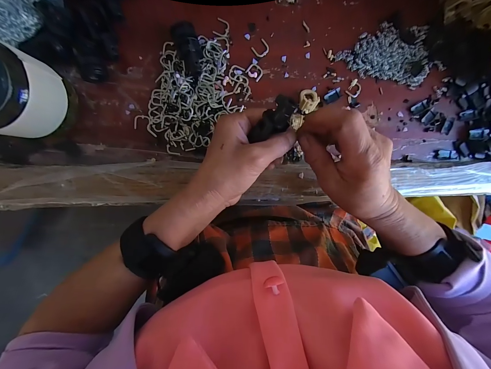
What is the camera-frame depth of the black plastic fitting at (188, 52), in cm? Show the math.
Opposite edges: (178, 21), (198, 76)
Physical span across the view ≈ 6.4 cm
Span in pixels = √((198 − 178)² + (76 − 21)²) = 59 px
Focal length ≈ 220 px
Depth = focal length × physical span / span in pixels = 220 × 6.4 / 59 = 23.9 cm
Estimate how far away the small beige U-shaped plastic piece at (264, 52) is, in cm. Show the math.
Opposite edges: (254, 55), (267, 43)
Physical span across the view ≈ 2.1 cm
Span in pixels = √((267 − 254)² + (55 − 43)²) = 18 px
Depth = focal length × physical span / span in pixels = 220 × 2.1 / 18 = 25.7 cm
